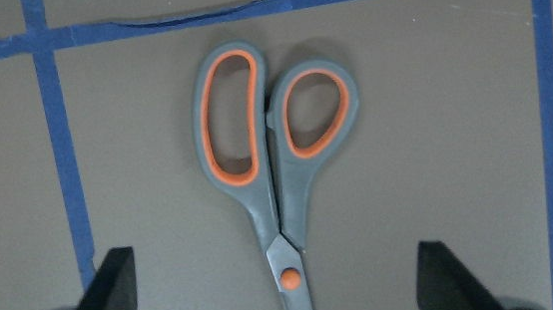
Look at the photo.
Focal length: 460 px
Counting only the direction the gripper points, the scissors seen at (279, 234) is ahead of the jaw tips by 61 millimeters.
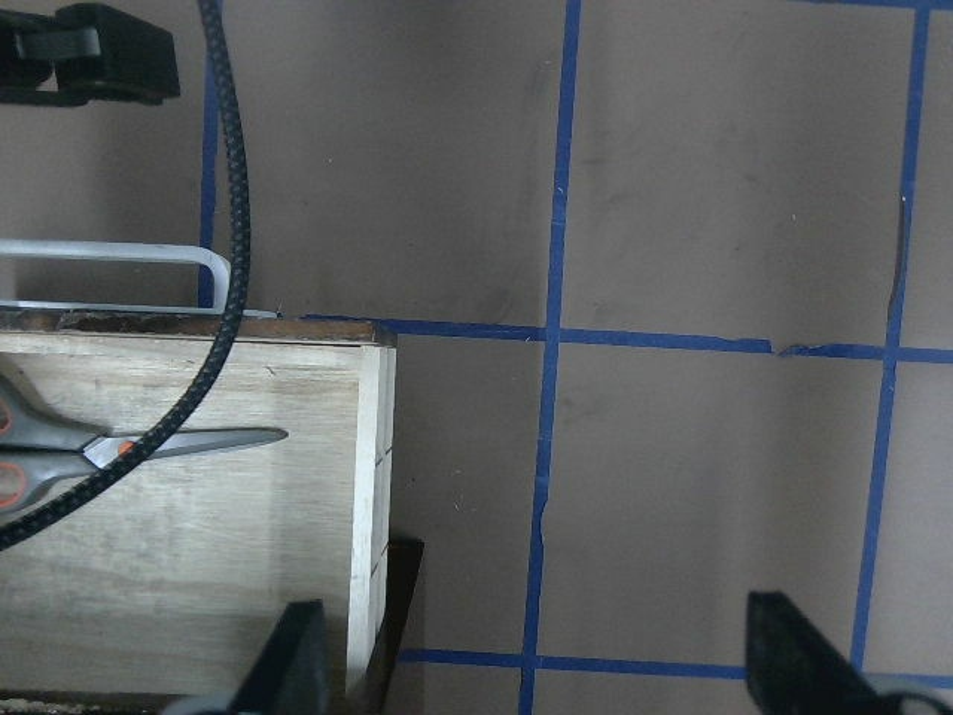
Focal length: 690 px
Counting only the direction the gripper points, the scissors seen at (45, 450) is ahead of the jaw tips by 197 millimeters.
